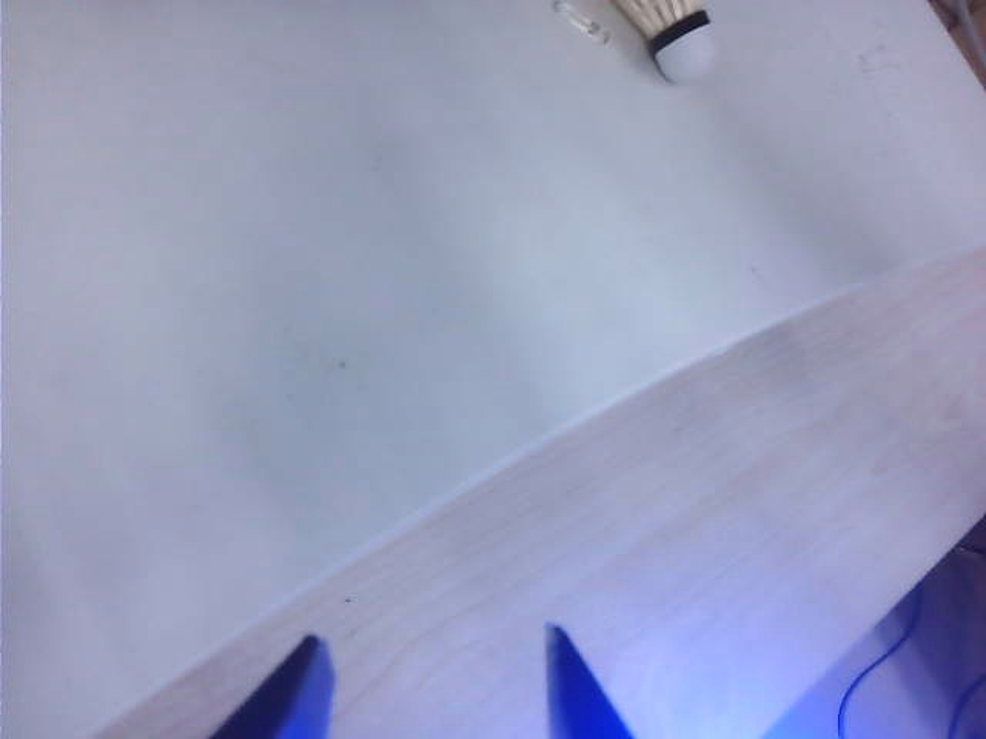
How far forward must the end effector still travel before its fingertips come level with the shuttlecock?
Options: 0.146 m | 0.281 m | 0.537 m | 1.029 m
0.281 m
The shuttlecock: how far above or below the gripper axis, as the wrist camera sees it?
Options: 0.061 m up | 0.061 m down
0.061 m up
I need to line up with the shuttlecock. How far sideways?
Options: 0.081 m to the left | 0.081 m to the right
0.081 m to the right
